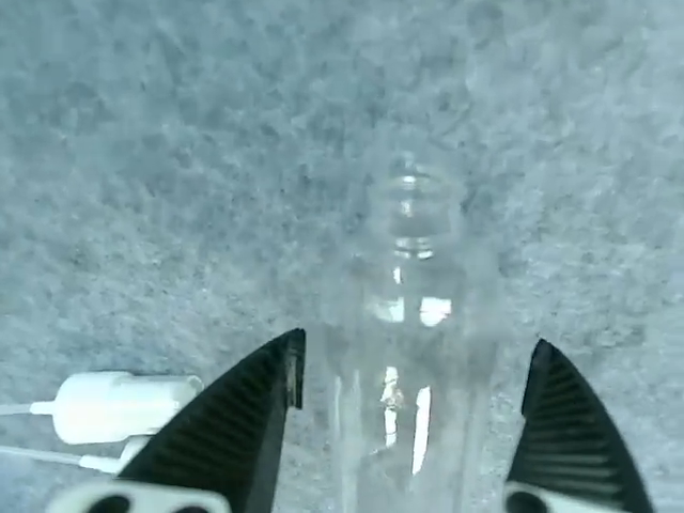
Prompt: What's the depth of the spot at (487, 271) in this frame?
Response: 5.0 inches.

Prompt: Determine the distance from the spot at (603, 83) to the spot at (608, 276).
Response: 1.9 inches.

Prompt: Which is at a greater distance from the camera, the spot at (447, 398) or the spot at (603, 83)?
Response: The spot at (447, 398).

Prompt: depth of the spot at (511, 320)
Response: 5.3 inches.

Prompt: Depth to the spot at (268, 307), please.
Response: 5.6 inches.

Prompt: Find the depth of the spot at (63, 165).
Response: 4.9 inches.

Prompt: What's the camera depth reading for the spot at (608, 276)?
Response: 4.9 inches.

